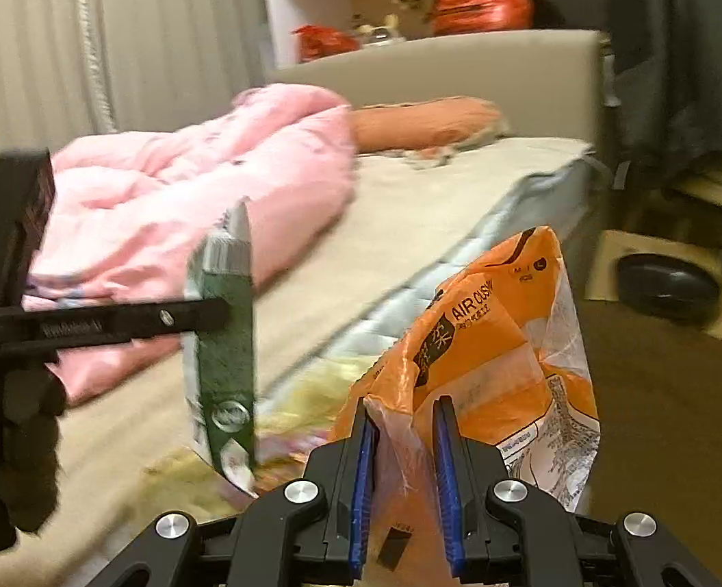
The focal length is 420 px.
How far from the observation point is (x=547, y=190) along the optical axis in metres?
0.77

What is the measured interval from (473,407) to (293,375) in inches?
11.91

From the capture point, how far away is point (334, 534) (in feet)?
0.23

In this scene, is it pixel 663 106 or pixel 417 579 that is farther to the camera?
pixel 663 106

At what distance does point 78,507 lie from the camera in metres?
0.28

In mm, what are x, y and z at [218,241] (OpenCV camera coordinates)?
(-78, -28, 222)

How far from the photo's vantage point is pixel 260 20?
2.33 meters

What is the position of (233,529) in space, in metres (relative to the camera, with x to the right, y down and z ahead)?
(-0.026, 0.045, 0.071)

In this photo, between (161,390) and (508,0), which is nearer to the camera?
(161,390)

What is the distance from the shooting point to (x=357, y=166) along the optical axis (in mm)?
1056

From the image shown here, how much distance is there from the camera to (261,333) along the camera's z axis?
457 millimetres

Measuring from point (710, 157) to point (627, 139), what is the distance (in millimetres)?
215

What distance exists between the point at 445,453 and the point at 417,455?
0.01 m

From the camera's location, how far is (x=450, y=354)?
117 mm

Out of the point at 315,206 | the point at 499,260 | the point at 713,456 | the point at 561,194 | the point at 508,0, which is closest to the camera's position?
the point at 499,260

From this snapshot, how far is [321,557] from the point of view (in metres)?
0.06

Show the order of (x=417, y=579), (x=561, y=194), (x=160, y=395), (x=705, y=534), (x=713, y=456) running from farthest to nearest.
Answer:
1. (x=561, y=194)
2. (x=160, y=395)
3. (x=713, y=456)
4. (x=705, y=534)
5. (x=417, y=579)

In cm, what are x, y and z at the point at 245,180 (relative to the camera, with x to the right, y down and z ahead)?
(-16.0, -15.4, 55.3)

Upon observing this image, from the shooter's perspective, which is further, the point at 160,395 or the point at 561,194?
the point at 561,194

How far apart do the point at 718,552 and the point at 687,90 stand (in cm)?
86.5

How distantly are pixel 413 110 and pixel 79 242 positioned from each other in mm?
990

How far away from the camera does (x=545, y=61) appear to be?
99.3cm

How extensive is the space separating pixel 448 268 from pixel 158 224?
1.217 ft
